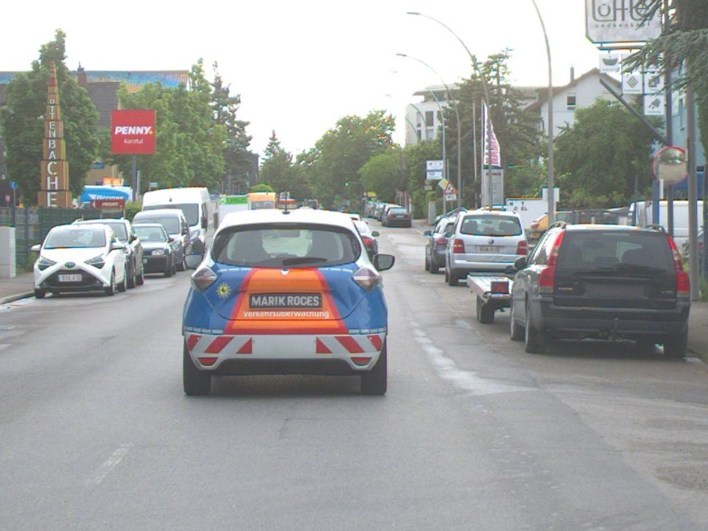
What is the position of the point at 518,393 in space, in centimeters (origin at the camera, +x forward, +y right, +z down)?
(2047, 144, 111)

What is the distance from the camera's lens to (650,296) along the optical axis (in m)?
25.2

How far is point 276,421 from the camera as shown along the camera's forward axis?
1818 cm

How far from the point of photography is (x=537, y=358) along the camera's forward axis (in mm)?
25535

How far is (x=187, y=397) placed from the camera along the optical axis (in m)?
19.8

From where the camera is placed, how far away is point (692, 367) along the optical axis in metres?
24.9

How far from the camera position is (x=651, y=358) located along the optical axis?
85.6 feet

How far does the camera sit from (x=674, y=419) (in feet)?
60.5

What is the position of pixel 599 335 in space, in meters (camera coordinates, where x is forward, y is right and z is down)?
(25.68, 2.69, 0.76)

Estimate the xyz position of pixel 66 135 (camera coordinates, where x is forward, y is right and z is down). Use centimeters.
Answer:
(7690, -942, -424)

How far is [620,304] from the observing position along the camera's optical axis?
25346mm

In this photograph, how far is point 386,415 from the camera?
18.3 metres
